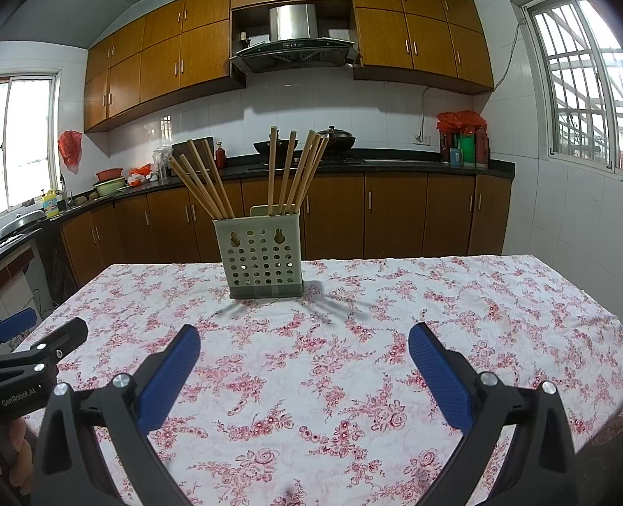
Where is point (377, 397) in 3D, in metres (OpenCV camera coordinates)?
(0.071, 0.153, 0.231)

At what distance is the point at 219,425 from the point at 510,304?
0.484 m

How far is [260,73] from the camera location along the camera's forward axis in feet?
5.600

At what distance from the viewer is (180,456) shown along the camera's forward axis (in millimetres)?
156

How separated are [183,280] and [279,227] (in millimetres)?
268

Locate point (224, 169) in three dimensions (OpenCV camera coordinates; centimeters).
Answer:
(-69.1, -67.5, 186.5)

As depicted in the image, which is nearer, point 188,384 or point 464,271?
point 188,384

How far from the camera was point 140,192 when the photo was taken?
1.526 meters

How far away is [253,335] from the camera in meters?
0.335

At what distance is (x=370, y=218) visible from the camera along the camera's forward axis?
157.5cm

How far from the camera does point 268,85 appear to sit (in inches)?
68.81

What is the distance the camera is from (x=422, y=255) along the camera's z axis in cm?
165.7

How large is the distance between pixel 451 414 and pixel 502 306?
0.402 metres

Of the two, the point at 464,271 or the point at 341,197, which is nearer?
the point at 464,271

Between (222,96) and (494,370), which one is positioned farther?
(222,96)

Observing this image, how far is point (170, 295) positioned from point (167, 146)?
209.1cm

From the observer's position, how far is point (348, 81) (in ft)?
5.644

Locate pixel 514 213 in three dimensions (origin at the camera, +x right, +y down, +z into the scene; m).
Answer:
(1.526, -0.302, 1.425)

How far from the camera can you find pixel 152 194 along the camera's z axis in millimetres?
1531

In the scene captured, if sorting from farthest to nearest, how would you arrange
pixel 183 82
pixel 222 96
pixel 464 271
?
pixel 222 96 > pixel 183 82 > pixel 464 271

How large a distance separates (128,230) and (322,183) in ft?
5.109

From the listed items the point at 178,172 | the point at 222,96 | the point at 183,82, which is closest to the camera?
the point at 178,172

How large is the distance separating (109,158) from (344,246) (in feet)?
8.603
